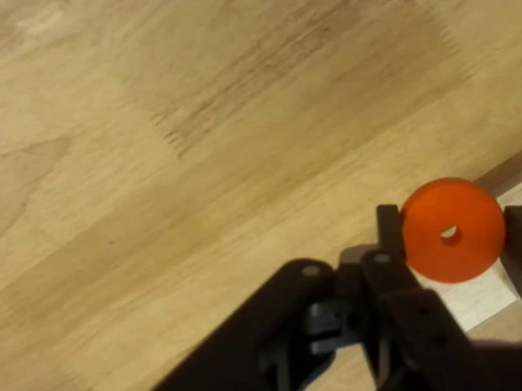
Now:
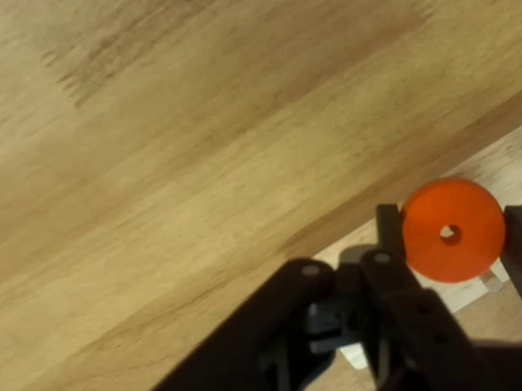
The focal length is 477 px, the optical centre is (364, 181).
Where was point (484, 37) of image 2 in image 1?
[515, 92]
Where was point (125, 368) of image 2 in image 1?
hidden
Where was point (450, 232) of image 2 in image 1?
moved
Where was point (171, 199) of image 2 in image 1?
[256, 230]
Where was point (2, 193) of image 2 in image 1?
[117, 229]
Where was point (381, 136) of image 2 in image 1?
[429, 174]
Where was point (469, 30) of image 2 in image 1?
[503, 86]
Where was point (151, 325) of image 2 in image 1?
hidden
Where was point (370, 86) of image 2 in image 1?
[421, 134]
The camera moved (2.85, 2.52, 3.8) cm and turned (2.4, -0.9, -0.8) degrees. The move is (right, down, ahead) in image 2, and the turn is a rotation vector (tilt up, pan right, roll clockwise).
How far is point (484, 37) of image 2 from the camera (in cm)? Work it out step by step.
Match in image 1: (515, 92)
Lens distortion: small
Without the rotation = (515, 92) rotated by (-2.4, 0.9, 0.8) degrees = (523, 114)
Shift in y = 114 - 37 = 77 px
Pixels from centre = 114 - 181 = -67 px
Depth = (focal length * move down - pixels from centre * move ahead) / shift = (477 * 2.52 - (-67) * 3.8) / 77 = (1202.04 - (-254.6)) / 77 = 1456.64 / 77 = 18.9 cm
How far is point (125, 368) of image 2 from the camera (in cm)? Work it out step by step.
Match in image 1: hidden, so can't triangulate
Depth by eye ~ 20.6 cm
